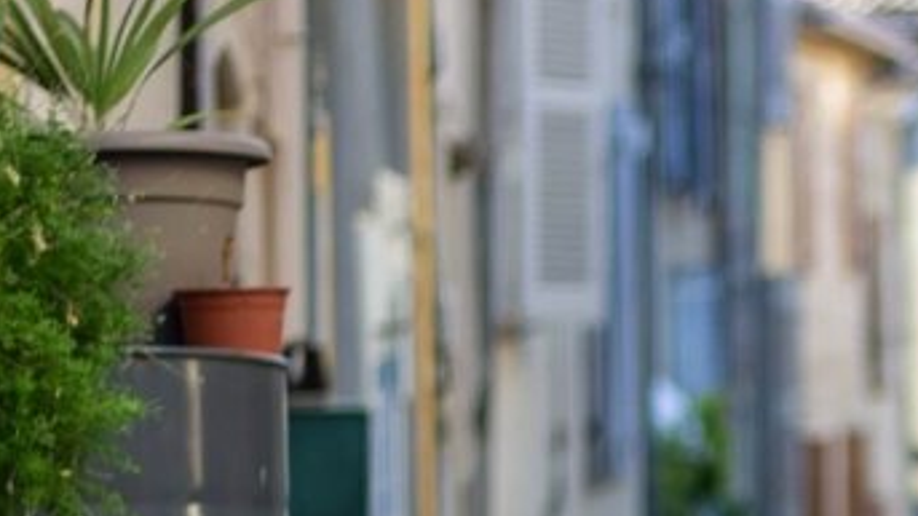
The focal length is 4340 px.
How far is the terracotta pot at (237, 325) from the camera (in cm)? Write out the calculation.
Opposite edges: (175, 321), (286, 321)
Actual size ≈ 20.1 cm
Apparent size = 286 - 175 = 111 px
Depth = focal length · actual size / apparent size = 4340 · 20.1 / 111 = 785.9 cm
